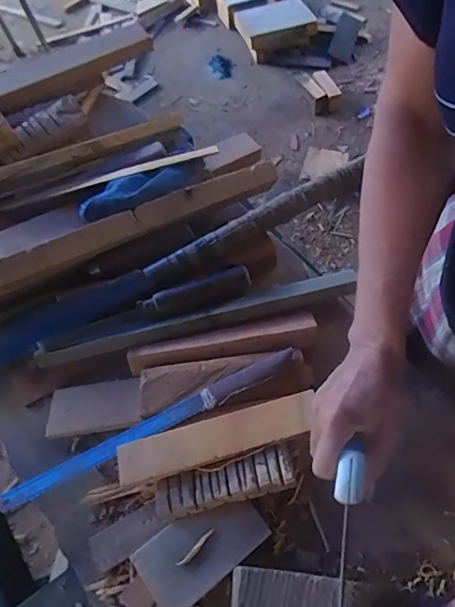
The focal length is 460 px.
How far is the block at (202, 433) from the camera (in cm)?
45.7
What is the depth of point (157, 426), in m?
0.468
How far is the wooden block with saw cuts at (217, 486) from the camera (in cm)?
44.1
